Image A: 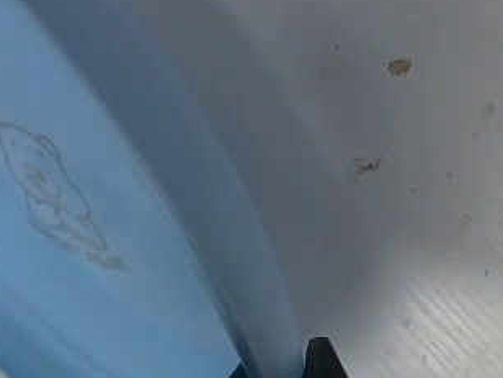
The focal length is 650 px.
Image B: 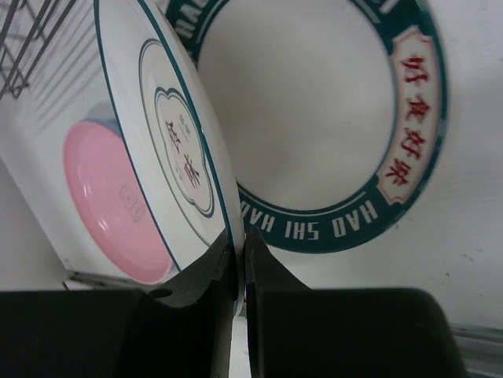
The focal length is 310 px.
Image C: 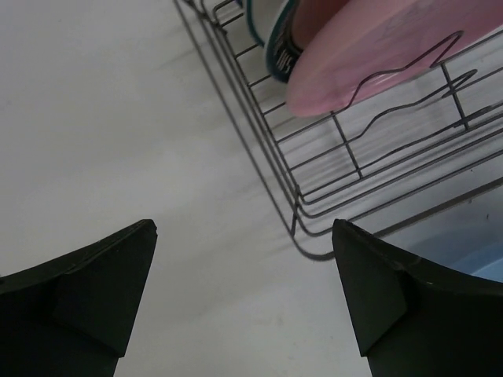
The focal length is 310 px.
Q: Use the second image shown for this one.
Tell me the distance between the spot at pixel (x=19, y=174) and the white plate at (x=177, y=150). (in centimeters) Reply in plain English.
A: The spot at pixel (x=19, y=174) and the white plate at (x=177, y=150) are 62.6 cm apart.
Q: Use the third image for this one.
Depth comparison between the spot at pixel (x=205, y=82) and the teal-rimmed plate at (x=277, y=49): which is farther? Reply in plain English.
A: Depth comparison of the spot at pixel (x=205, y=82) and the teal-rimmed plate at (x=277, y=49): the farther is the spot at pixel (x=205, y=82).
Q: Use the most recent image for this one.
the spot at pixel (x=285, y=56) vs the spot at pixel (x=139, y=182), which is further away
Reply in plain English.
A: Of the spot at pixel (x=285, y=56) and the spot at pixel (x=139, y=182), the one sitting further away is the spot at pixel (x=139, y=182).
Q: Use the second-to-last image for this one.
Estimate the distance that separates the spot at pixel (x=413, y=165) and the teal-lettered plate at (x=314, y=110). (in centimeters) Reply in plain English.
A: The 3D distance between the spot at pixel (x=413, y=165) and the teal-lettered plate at (x=314, y=110) comes to 6.6 cm.
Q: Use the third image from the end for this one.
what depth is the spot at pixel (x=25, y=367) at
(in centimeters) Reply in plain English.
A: The spot at pixel (x=25, y=367) has a depth from the camera of 21.3 cm.
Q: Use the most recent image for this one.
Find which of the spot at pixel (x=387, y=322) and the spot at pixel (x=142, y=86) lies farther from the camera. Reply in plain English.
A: Of the spot at pixel (x=387, y=322) and the spot at pixel (x=142, y=86), the one sitting further away is the spot at pixel (x=142, y=86).
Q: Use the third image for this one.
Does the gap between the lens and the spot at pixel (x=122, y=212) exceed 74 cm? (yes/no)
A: no
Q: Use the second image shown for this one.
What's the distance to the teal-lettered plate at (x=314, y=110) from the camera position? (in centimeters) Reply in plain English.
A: The camera depth at the teal-lettered plate at (x=314, y=110) is 19.4 cm.
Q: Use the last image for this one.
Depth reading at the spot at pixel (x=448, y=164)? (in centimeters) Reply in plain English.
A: The distance between the camera and the spot at pixel (x=448, y=164) comes out to 31.7 cm.
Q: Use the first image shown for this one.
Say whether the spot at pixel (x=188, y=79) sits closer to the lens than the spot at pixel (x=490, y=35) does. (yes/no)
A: no
